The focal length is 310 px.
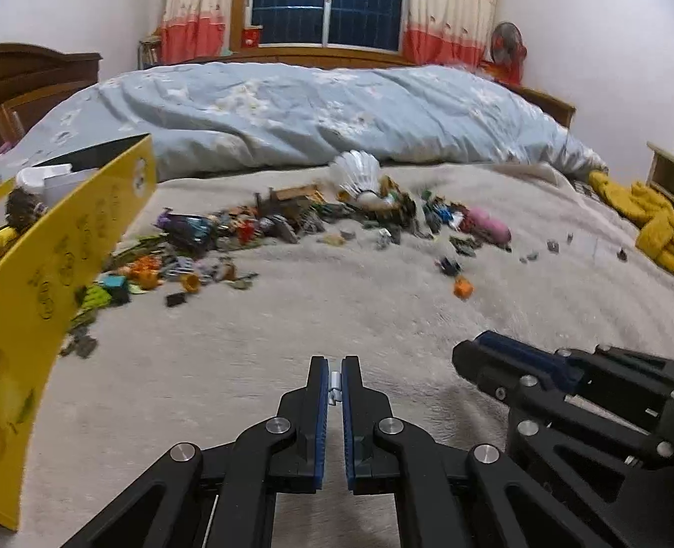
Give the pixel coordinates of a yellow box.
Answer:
(61, 271)

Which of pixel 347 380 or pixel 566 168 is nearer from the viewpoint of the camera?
pixel 347 380

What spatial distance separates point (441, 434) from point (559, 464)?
0.292 feet

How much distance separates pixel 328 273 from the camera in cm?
24.3

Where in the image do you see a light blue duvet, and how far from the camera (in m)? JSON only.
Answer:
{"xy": [311, 117], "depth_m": 0.496}

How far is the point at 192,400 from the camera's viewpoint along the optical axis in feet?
0.47

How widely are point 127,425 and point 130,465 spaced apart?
2.4 centimetres

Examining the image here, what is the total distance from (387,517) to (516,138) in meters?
0.76

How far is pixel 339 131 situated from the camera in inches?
18.80

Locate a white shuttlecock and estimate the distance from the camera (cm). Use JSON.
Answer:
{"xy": [358, 174], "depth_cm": 35.5}

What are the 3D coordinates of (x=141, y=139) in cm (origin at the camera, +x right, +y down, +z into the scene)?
(-30.0, -21.2, 37.0)

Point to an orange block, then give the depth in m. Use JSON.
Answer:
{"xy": [463, 289], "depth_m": 0.224}

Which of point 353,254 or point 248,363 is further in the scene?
point 353,254

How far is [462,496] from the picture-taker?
2.31 inches

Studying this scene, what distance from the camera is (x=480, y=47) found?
2.01 meters

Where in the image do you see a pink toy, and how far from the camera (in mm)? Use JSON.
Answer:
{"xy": [488, 226], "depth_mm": 320}

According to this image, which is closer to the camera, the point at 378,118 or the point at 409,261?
the point at 409,261

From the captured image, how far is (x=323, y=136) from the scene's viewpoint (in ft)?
1.55

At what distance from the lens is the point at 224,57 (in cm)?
178.3

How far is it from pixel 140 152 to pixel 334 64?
6.954 feet

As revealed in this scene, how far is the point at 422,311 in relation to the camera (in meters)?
0.21

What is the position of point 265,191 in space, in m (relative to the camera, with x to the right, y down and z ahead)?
(-0.092, -0.107, 0.380)

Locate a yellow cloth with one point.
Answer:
(670,236)
